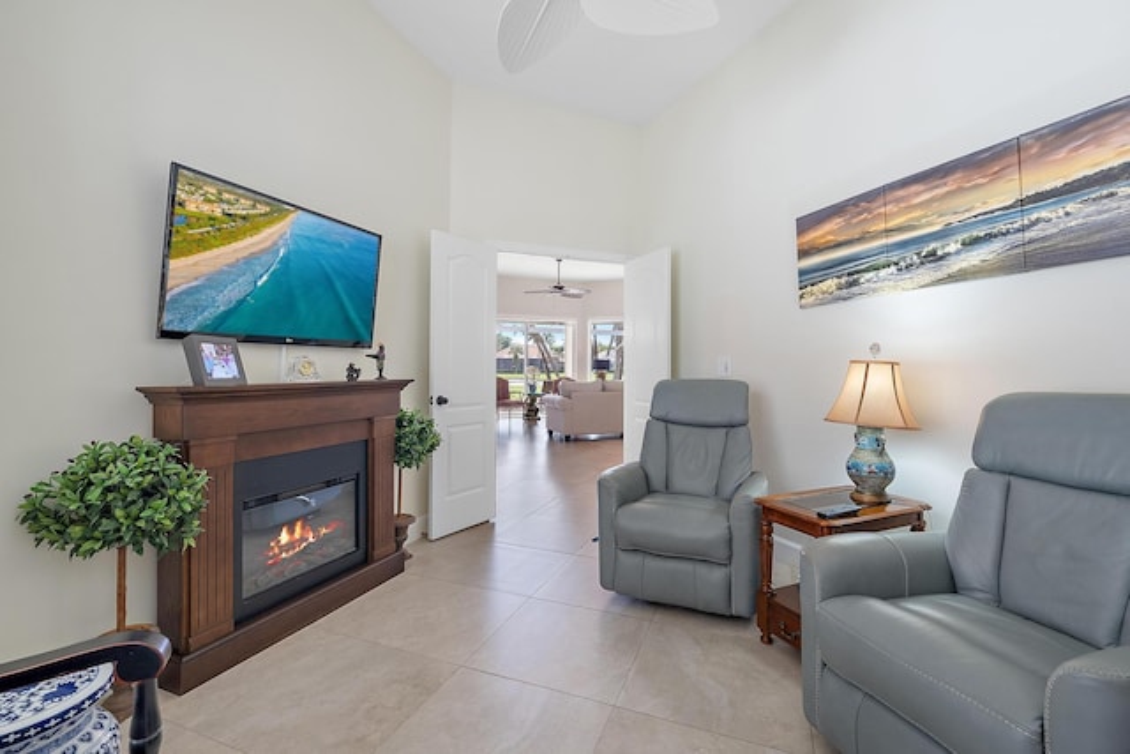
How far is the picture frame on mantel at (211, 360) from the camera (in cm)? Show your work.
Edge pixels: (182, 340), (246, 383)
Physical size ≈ 31.2 cm
Apparent size = √((246 - 182)² + (383 - 340)²) = 77 px
Focal length ≈ 500 px
Distance = focal length · physical size / apparent size = 500 · 31.2 / 77 = 202.6 cm
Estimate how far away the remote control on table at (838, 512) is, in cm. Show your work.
Edge pixels: (815, 514), (862, 508)
Physical size ≈ 18.9 cm
Apparent size = √((862 - 815)² + (514 - 508)²) = 47 px
Distance = focal length · physical size / apparent size = 500 · 18.9 / 47 = 201.1 cm
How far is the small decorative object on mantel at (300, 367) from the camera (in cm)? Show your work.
Edge pixels: (285, 375), (320, 375)
Physical size ≈ 18.4 cm
Apparent size = 320 - 285 = 35 px
Distance = focal length · physical size / apparent size = 500 · 18.4 / 35 = 262.9 cm
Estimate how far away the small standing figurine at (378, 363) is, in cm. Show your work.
Edge pixels: (374, 350), (385, 378)
Physical size ≈ 17.9 cm
Apparent size = √((385 - 374)² + (378 - 350)²) = 30 px
Distance = focal length · physical size / apparent size = 500 · 17.9 / 30 = 298.3 cm
